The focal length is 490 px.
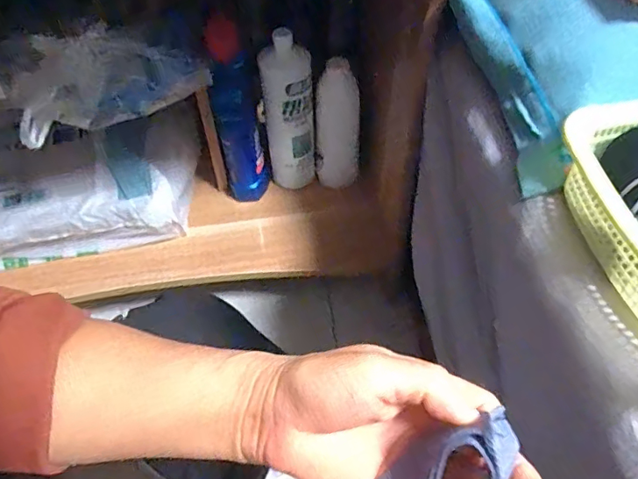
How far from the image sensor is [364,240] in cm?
74.6

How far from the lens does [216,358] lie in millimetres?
263

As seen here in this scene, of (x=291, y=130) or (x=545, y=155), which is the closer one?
(x=545, y=155)

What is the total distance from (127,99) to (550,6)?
498mm

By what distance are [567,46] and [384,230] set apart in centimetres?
39.7

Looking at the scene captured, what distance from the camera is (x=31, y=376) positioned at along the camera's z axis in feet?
0.867

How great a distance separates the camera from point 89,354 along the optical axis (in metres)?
0.272

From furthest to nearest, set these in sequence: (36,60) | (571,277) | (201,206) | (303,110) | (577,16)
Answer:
(201,206)
(303,110)
(36,60)
(577,16)
(571,277)

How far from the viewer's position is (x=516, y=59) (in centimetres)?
39.2

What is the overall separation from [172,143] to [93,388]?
578 millimetres

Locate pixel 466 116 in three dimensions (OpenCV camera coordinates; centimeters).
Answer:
(13.9, -11.6, 45.4)

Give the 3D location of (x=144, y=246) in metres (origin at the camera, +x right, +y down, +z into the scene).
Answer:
(-0.273, 0.012, 0.786)

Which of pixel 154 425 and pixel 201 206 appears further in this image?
pixel 201 206

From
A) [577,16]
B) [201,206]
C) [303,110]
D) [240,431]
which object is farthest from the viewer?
[201,206]

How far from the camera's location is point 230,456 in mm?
256

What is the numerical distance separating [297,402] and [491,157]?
0.923ft

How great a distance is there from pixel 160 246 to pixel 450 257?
0.467 m

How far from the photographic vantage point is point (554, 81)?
0.369 m

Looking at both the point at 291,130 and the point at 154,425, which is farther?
the point at 291,130

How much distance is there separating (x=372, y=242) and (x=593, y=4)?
1.416 feet

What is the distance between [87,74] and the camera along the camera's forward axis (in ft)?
1.977

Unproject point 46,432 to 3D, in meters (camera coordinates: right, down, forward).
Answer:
(-0.143, 0.101, 0.266)

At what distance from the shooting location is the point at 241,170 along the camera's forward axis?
0.818 meters
